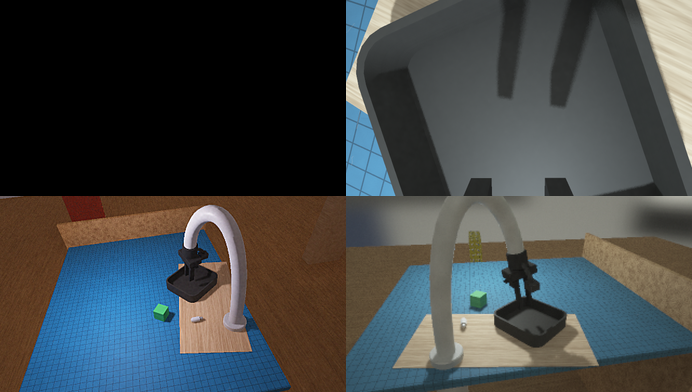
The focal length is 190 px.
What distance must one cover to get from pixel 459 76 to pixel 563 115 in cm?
9.3

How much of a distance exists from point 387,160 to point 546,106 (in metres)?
0.121

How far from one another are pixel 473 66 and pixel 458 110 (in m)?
0.041

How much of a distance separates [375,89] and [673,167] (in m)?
0.198

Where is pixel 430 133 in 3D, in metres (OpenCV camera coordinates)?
(-0.081, 0.031, 0.169)

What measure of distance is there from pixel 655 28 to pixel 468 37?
0.143 m

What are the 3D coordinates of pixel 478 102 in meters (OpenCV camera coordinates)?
(-0.035, 0.003, 0.159)

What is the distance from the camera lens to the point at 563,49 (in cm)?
14.5

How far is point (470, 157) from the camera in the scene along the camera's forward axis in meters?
0.165

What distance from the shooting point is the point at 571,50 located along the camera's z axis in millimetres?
145

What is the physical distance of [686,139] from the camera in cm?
14.1

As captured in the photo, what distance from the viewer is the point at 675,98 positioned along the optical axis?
140 mm

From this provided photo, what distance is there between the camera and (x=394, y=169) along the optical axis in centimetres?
13.0

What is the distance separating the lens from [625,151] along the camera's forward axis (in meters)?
0.145

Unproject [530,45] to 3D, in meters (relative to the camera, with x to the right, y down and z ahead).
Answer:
(0.009, -0.042, 0.149)

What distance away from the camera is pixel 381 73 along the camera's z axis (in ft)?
0.464

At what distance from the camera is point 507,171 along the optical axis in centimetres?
16.1

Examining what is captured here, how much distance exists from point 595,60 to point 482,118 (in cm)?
10.1
